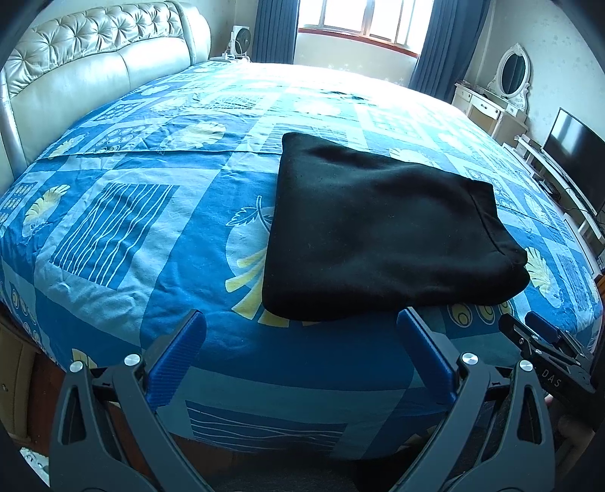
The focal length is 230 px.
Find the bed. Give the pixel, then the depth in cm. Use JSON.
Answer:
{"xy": [159, 242], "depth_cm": 20.1}

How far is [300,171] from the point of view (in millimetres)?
221

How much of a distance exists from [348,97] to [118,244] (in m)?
0.752

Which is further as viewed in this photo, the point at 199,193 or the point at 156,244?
the point at 199,193

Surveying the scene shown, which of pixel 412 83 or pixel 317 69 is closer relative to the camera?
pixel 317 69

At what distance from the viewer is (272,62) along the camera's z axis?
213.9 cm

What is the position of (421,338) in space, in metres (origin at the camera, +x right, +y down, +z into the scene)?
(0.050, 0.039, 0.083)

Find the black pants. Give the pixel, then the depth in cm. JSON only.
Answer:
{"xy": [382, 235], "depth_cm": 17.8}

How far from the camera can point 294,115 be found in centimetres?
46.2

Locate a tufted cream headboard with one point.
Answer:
(87,64)

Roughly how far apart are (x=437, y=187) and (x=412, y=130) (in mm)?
422

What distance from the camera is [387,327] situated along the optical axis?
0.564 ft

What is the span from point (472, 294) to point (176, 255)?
0.270 metres

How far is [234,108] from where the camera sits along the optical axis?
1.571ft

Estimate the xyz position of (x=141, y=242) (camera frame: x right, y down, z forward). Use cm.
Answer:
(-16.5, -0.3, 19.9)

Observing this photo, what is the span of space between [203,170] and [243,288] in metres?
0.197

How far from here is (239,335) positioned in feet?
0.512

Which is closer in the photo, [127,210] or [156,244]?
[156,244]

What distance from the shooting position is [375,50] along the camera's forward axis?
201.7cm

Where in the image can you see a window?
(362,19)

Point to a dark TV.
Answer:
[570, 151]

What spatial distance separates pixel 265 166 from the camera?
0.304 m
